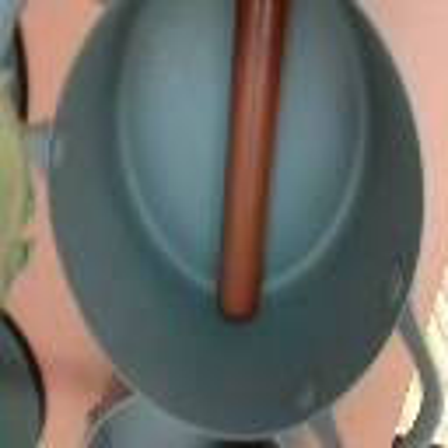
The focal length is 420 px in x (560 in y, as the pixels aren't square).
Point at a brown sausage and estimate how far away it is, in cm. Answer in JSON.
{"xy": [250, 159], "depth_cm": 23.9}
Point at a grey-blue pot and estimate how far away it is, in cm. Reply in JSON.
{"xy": [334, 159], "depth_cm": 25.2}
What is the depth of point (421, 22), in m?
0.237
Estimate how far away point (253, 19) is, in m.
0.221
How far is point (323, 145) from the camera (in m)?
0.250
